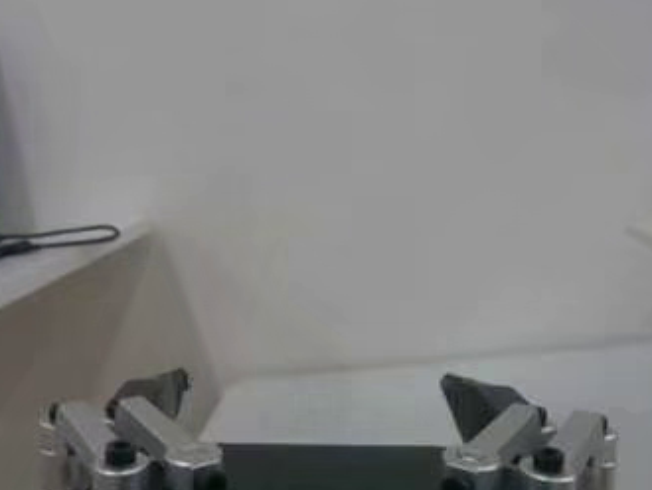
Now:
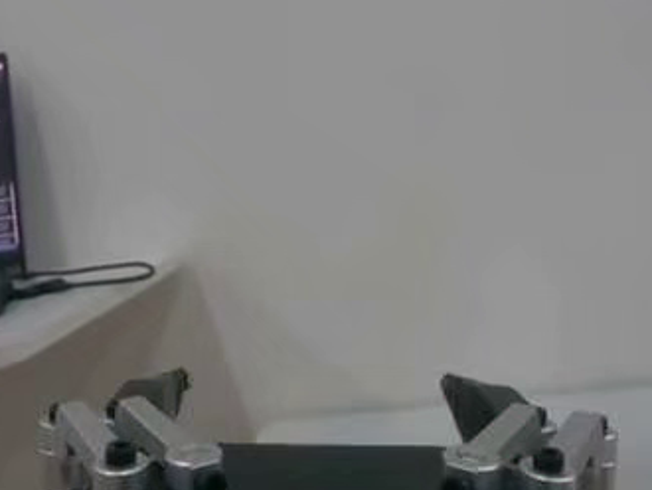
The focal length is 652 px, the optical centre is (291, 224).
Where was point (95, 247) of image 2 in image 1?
[62, 211]
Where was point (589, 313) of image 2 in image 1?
[542, 277]
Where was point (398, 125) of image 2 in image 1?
[361, 94]
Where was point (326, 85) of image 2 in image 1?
[292, 54]
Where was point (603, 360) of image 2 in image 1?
[554, 323]
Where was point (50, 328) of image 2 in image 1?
[15, 285]
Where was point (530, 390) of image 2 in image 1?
[485, 351]
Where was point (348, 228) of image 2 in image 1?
[312, 194]
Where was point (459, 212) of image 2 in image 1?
[419, 179]
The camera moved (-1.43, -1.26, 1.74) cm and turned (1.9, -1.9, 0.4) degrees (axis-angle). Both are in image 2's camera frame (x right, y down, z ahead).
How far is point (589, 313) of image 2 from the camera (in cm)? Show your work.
In image 1: (542, 277)
Lens distortion: small
Without the rotation = (542, 277) rotated by (-1.9, 1.9, -0.4) degrees = (568, 298)
Disparity in x = 568 - 589 = -21 px
Pixels from centre = 568 - 291 = 277 px
Depth = (focal length * move right - pixels from centre * move ahead) / disparity = (652 * (-1.43) - 277 * 1.74) / (-21) = (-932.36 - 481.98) / (-21) = -1414.34 / (-21) = 67.3 cm
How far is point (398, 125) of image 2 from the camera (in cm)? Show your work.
In image 1: (361, 94)
Lens distortion: small
Without the rotation = (361, 94) rotated by (-1.9, 1.9, -0.4) degrees = (382, 115)
Disparity in x = 382 - 398 = -16 px
Pixels from centre = 382 - 291 = 91 px
Depth = (focal length * move right - pixels from centre * move ahead) / disparity = (652 * (-1.43) - 91 * 1.74) / (-16) = (-932.36 - 158.34) / (-16) = -1090.7 / (-16) = 68.2 cm
